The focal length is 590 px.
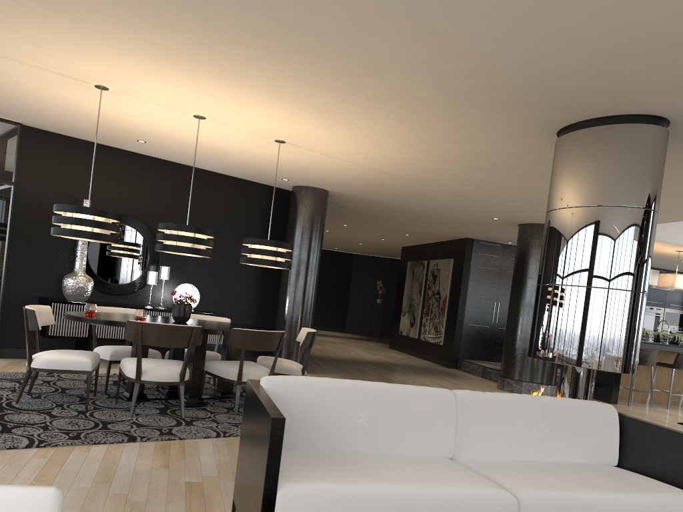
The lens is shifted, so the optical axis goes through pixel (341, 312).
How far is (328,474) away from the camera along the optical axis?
2.26 m

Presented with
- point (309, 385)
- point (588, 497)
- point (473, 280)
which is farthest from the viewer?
point (473, 280)

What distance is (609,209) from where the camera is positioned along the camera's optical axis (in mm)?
4242

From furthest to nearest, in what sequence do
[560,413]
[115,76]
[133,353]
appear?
[133,353], [115,76], [560,413]

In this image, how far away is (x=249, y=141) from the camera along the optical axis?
631cm

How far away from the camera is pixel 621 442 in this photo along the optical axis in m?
3.13

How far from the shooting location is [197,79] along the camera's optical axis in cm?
458

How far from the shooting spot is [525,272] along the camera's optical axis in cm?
946

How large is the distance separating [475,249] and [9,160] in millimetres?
8567

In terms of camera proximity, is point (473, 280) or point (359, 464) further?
point (473, 280)

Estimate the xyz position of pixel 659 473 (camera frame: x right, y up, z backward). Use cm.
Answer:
(155, -79, -287)

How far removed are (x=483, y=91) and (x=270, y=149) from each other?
10.1 ft

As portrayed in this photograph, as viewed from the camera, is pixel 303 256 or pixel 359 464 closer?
pixel 359 464

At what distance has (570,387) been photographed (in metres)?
4.52

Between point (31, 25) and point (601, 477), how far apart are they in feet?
14.4

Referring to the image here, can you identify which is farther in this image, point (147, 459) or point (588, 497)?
point (147, 459)

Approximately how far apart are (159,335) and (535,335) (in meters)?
3.03

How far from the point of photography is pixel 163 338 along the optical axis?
4804mm

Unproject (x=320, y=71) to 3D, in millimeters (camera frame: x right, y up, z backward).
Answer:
(-146, 1679, -4105)

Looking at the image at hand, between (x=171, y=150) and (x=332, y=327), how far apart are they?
1314cm

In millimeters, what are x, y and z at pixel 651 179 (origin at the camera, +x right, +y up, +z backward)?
(2197, 942, -4176)

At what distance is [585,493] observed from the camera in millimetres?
2416

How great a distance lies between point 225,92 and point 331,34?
1.58 m
